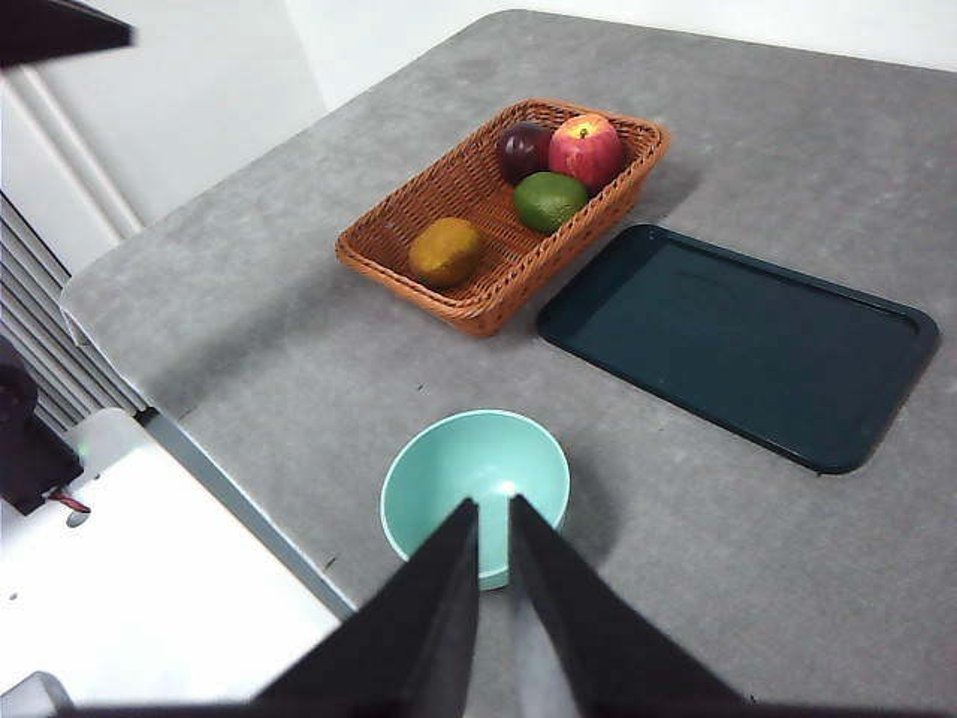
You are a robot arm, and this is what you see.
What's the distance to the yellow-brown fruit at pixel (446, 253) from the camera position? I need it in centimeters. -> 59.2 cm.
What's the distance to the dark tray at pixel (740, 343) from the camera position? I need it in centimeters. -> 51.5 cm.
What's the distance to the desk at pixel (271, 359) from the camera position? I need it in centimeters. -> 61.5 cm.
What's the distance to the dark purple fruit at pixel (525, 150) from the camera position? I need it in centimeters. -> 64.9 cm.
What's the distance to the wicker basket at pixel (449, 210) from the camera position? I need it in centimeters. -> 67.8 cm.
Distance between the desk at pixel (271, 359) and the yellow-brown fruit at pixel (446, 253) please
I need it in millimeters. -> 188 mm.
